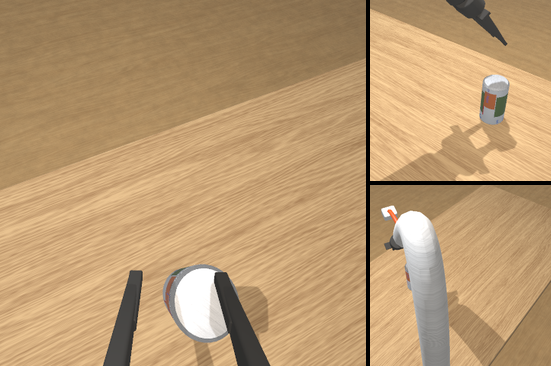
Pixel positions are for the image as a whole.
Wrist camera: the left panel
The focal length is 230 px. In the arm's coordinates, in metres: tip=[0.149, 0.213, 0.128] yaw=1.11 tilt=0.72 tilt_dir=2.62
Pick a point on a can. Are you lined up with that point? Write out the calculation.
Can: pixel (196, 302)
Where the gripper would land if lowered vertically: (160, 276)
Gap right in the image ≈ 0.028 m
Gap up in the image ≈ -0.022 m
Image right, in the arm's axes = (cos(yaw), sin(yaw)) = (cos(1.11), sin(1.11)) = (0.445, 0.896)
Image up, in the arm's axes = (-sin(yaw), cos(yaw)) = (-0.896, 0.445)
Move = gap right × image right + gap up × image up = 0.028 × (0.445, 0.896) + (-0.022) × (-0.896, 0.445) = (0.032, 0.015) m
Target = tip + move = (0.149, 0.213) + (0.032, 0.015) = (0.181, 0.228) m
Distance to move = √(0.032² + 0.015²) = 0.035 m
Lined up (within 0.02 m)? 0.035 ≥ 0.02, so no
